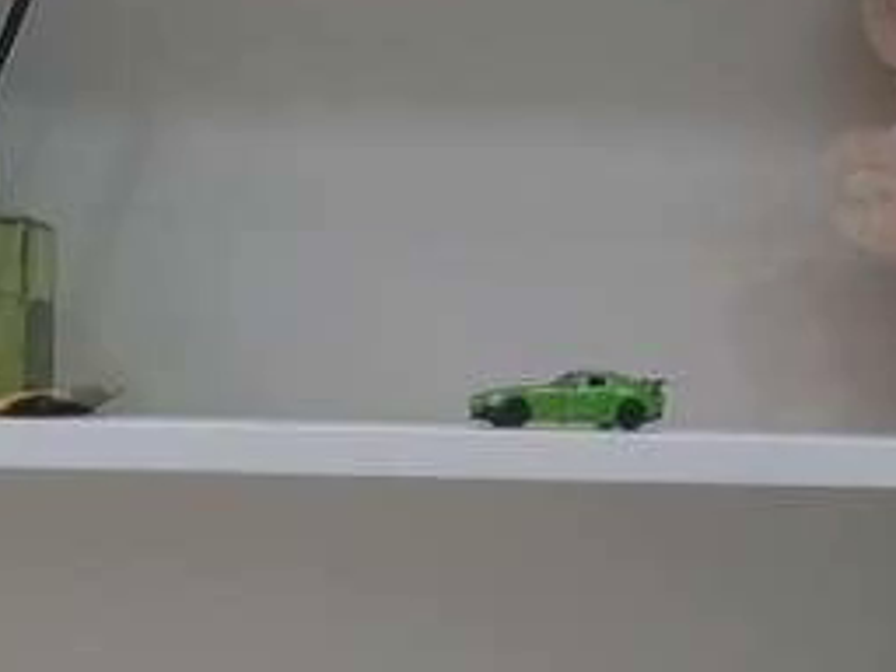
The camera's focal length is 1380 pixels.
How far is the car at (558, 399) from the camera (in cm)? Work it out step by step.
Real size ≈ 8.3 cm
Endpoints: (471, 397), (667, 402)
Apparent size = √((667 - 471)² + (402 - 397)²) = 196 px
Depth = focal length × real size / apparent size = 1380 × 8.3 / 196 = 58.4 cm
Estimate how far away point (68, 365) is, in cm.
74.8
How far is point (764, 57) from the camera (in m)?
0.741
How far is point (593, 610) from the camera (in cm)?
76.8
